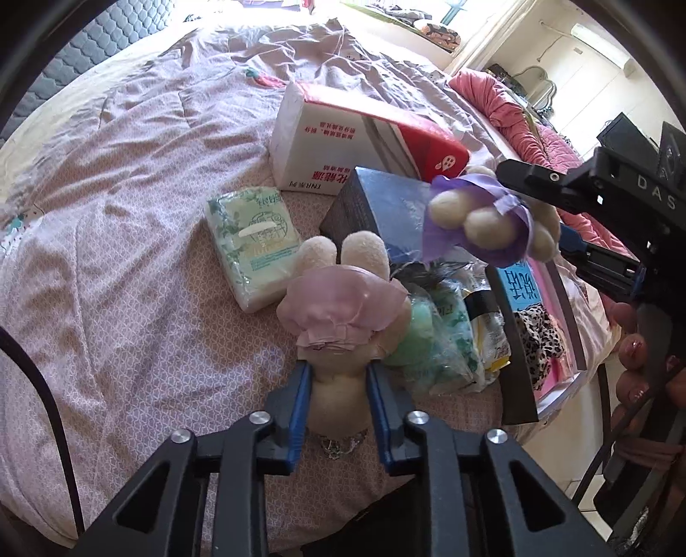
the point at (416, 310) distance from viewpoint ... 14.3cm
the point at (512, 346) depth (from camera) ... 19.9cm
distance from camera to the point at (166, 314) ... 12.6cm
